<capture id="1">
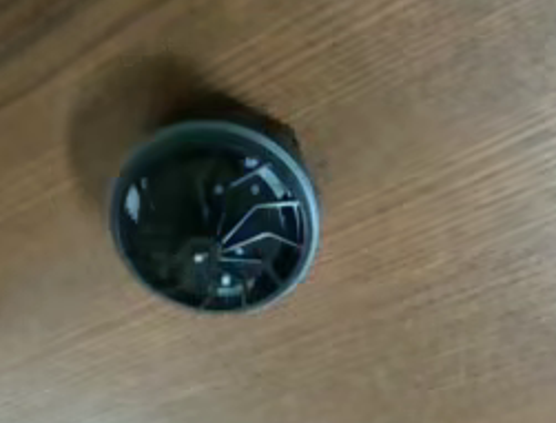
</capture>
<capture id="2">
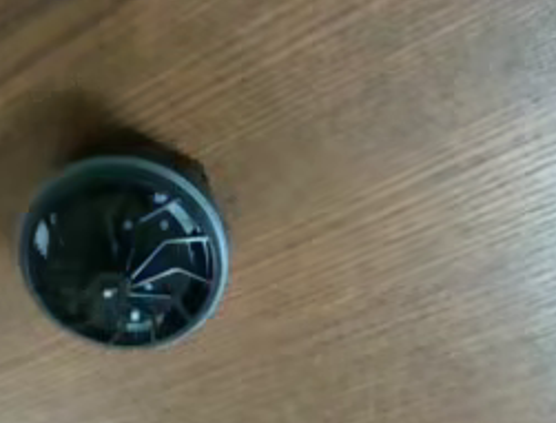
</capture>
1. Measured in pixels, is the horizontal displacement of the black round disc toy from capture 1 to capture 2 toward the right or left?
Left
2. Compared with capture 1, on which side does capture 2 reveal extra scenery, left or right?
Right
